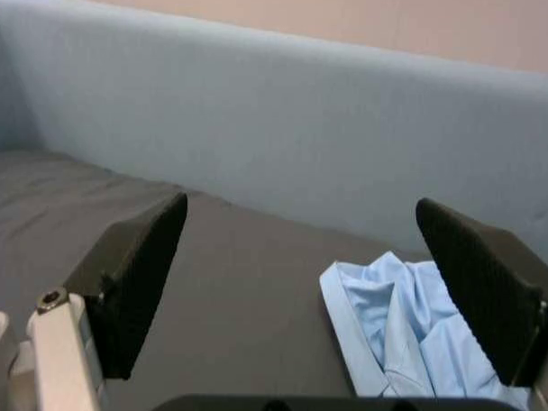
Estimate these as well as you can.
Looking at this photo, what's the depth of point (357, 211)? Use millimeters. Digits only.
786
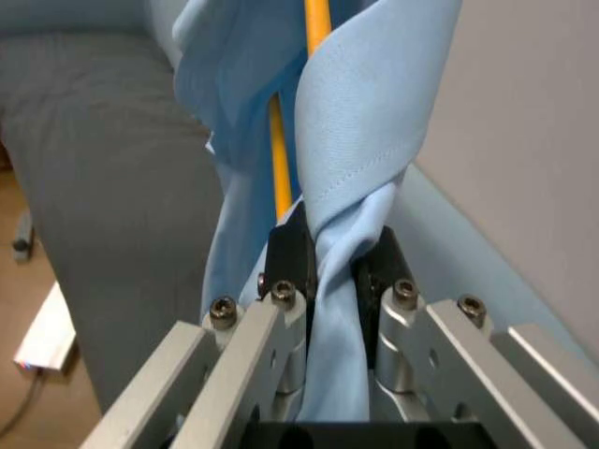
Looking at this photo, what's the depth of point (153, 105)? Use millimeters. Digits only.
1120
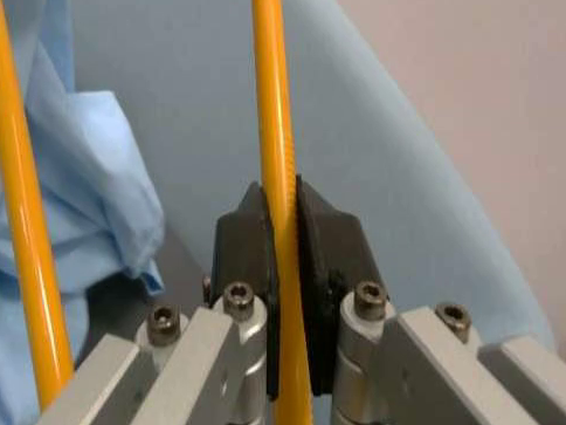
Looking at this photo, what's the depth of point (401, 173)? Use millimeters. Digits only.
550
